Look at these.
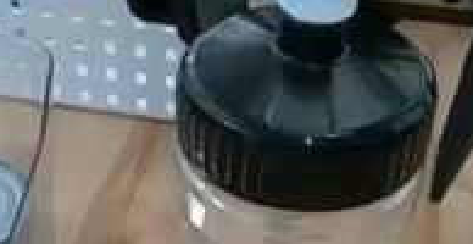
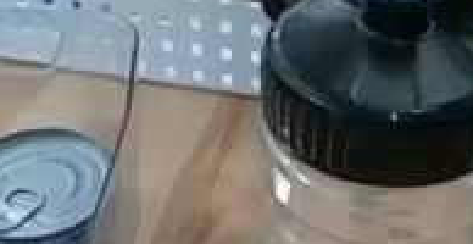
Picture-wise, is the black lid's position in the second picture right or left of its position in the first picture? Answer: right
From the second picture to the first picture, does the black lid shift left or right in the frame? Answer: left
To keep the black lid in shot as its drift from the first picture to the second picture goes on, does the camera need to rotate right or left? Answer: right
